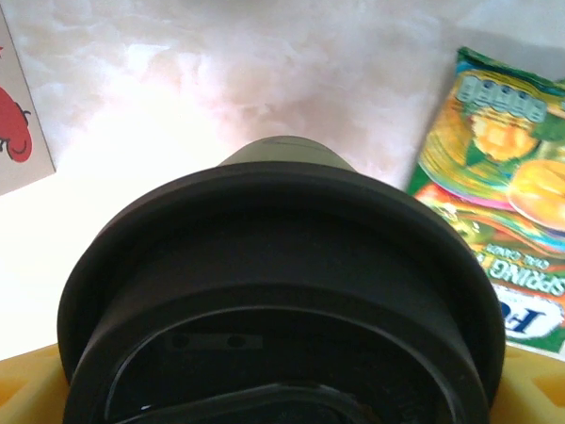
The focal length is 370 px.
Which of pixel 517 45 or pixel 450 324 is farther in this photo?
pixel 517 45

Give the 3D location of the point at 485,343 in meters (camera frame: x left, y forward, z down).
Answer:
(-0.042, 0.076, 0.027)

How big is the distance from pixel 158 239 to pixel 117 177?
0.159 meters

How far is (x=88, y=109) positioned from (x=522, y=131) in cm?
22.3

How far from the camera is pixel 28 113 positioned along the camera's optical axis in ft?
0.640

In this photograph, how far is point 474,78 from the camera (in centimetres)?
17.6

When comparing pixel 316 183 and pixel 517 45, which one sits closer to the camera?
pixel 316 183

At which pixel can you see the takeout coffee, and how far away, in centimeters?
[276,259], 6.1 centimeters

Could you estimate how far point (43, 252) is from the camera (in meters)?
0.226

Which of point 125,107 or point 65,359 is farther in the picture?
point 125,107

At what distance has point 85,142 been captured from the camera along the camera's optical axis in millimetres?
206

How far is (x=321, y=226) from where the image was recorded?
69 mm

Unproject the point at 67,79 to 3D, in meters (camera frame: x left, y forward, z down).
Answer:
(0.116, 0.196, -0.071)

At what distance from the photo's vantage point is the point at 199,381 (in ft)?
0.240

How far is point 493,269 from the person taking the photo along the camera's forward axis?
0.666ft

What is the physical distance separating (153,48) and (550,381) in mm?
206

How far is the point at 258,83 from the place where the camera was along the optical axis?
19.7 centimetres

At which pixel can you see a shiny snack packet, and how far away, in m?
[502,232], 0.194 m

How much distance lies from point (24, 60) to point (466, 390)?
0.240 m
